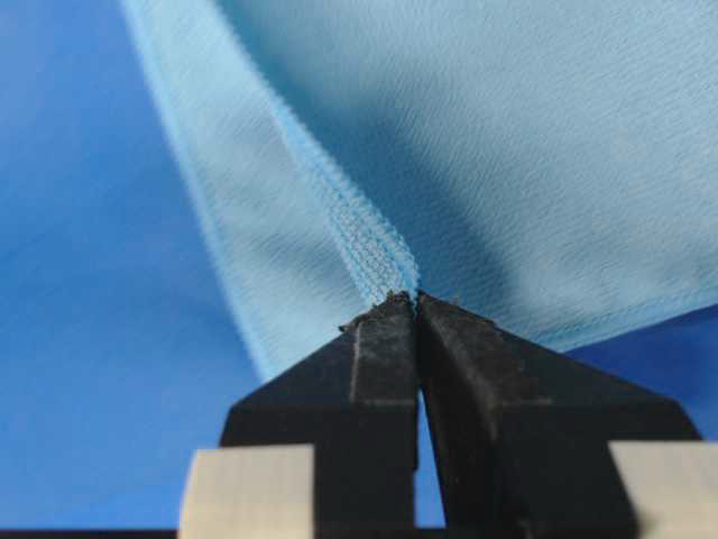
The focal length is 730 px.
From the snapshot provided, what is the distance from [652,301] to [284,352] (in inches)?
4.00

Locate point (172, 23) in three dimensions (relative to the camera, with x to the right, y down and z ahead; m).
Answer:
(-0.057, -0.081, 0.229)

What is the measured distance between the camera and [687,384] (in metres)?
0.18

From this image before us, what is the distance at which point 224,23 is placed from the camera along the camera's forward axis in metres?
0.22

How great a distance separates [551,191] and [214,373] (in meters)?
0.11

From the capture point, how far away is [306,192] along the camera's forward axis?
0.686 feet

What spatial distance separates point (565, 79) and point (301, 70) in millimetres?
75

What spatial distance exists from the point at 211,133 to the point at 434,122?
0.07m

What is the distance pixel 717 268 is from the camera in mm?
180

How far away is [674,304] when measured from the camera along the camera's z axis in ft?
0.60

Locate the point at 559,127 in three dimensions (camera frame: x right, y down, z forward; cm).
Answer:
(5.4, -4.0, 19.1)

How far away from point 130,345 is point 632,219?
0.15 meters

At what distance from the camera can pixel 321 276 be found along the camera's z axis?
20.8cm

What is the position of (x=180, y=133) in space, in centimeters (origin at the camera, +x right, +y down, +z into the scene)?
(-5.5, -4.6, 22.8)

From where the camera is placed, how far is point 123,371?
0.770 feet

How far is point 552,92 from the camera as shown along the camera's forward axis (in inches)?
7.55

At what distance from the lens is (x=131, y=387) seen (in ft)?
0.77

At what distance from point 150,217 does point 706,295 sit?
0.16 m
